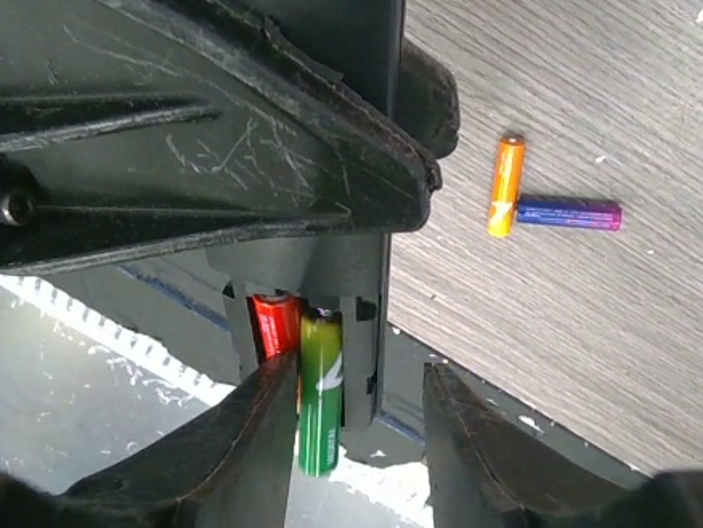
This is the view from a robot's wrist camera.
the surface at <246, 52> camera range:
0.087 m
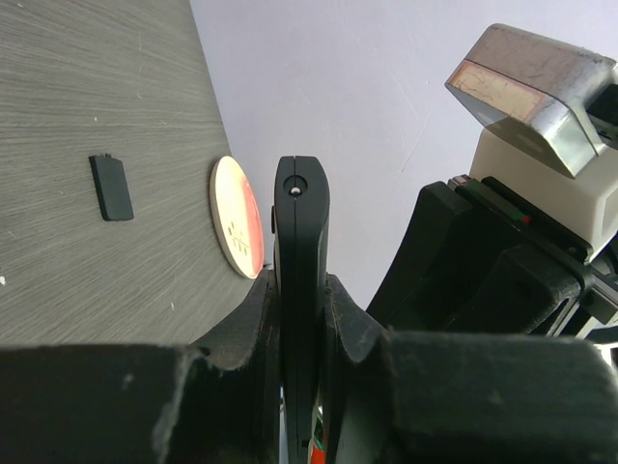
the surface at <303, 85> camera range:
0.698 m
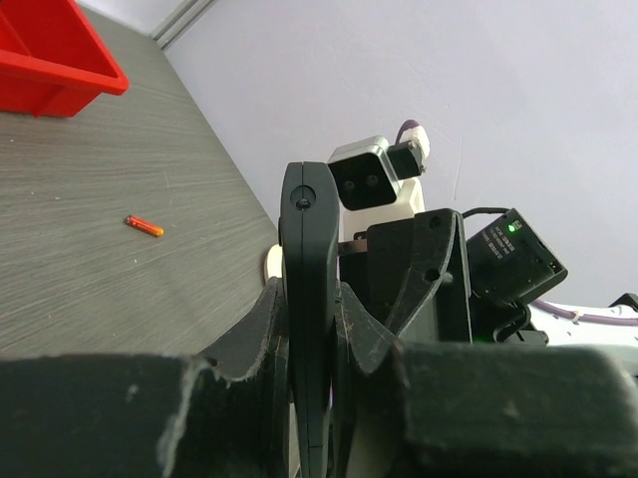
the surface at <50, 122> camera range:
0.403 m
